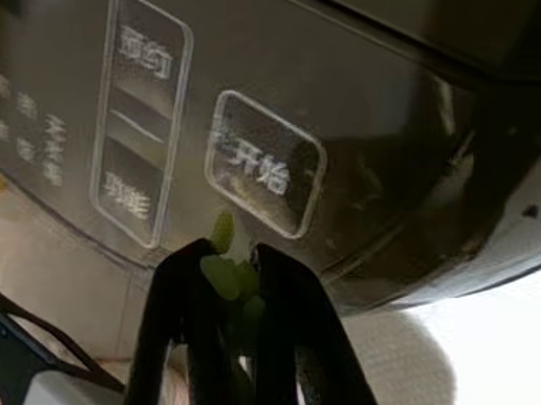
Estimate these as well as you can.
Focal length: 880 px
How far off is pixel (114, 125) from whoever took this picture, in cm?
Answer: 15.8 cm.
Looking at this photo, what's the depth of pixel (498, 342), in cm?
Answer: 33.8 cm.
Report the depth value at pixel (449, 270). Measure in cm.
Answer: 13.5 cm.
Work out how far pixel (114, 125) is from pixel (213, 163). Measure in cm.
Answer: 2.4 cm.
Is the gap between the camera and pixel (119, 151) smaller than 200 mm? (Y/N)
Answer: Y.
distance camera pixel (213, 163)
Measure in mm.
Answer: 145 mm.
